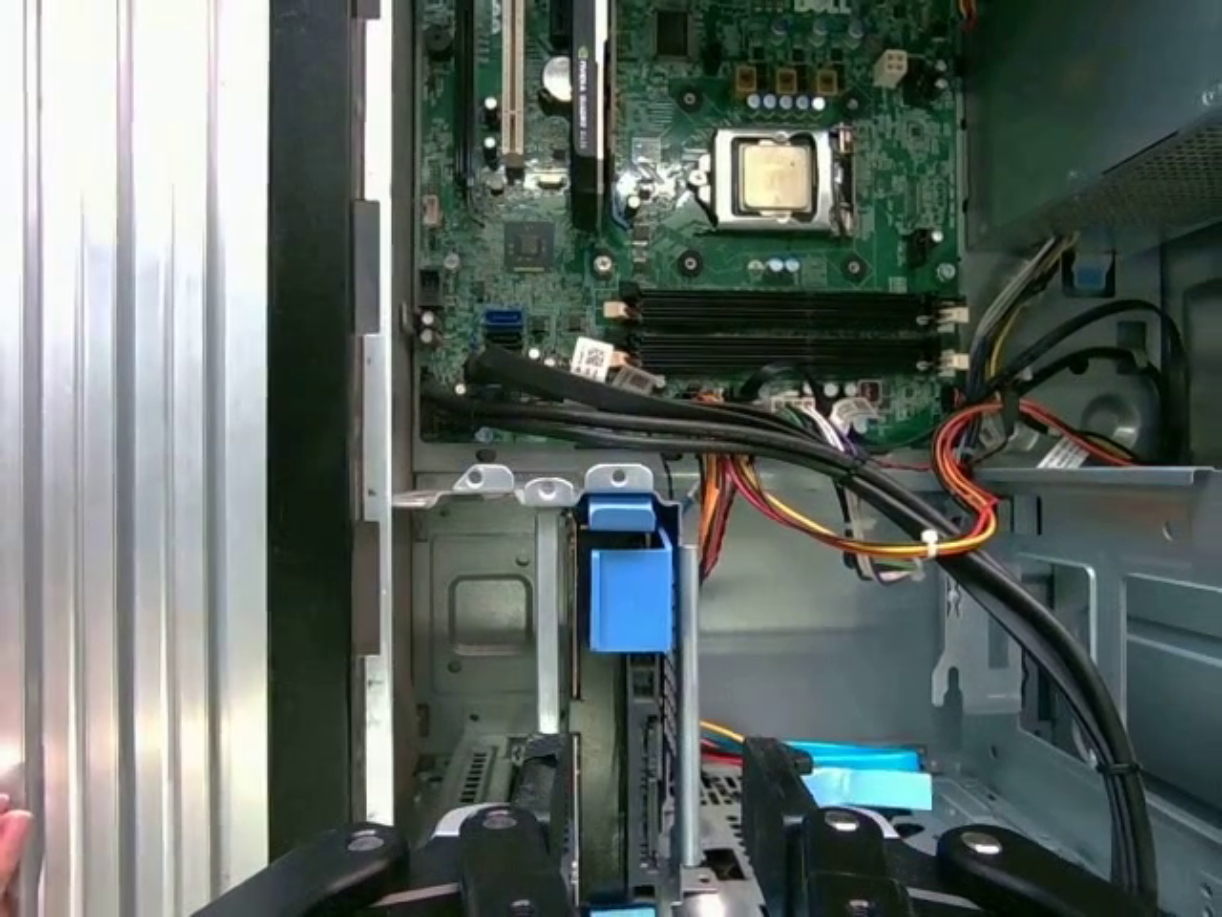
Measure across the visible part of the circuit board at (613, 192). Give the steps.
Real span ≈ 24.4 cm
Edge pixels: (421, 192), (957, 192)
Span in pixels = 957 − 421 = 536 px
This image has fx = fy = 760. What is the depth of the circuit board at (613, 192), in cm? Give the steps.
Depth = focal length × real span ÷ span in pixels = 760 × 24.4 ÷ 536 = 34.6 cm
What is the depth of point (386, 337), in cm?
18.0
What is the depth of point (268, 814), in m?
0.17
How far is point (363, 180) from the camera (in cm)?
17.9
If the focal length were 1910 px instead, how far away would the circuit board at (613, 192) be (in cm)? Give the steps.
Depth = focal length × real span ÷ span in pixels = 1910 × 24.4 ÷ 536 = 86.9 cm
